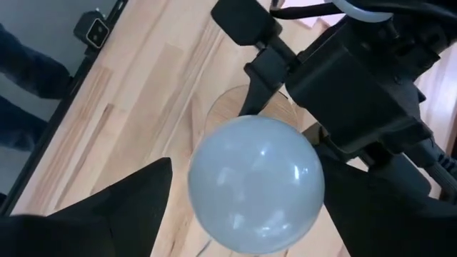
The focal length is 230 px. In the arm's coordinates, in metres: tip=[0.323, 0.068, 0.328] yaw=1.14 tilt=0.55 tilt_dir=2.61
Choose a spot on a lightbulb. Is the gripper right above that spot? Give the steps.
Lightbulb: at (255, 183)
Where the gripper would land: (250, 167)
Offset right in the image ≈ 0.000 m
Offset up in the image ≈ -0.007 m
Image right, in the arm's axes = (cos(yaw), sin(yaw)) = (cos(1.14), sin(1.14)) = (0.418, 0.909)
Image up, in the arm's axes = (-sin(yaw), cos(yaw)) = (-0.909, 0.418)
Move = offset right × image right + offset up × image up = 0.000 × (0.418, 0.909) + (-0.007) × (-0.909, 0.418) = (0.006, -0.003) m
Target = tip + move = (0.323, 0.068) + (0.006, -0.003) = (0.329, 0.065) m
Length of the move = √(0.006² + (-0.003)²) = 0.007 m
Lined up (within 0.02 m)? 0.007 < 0.02, so yes
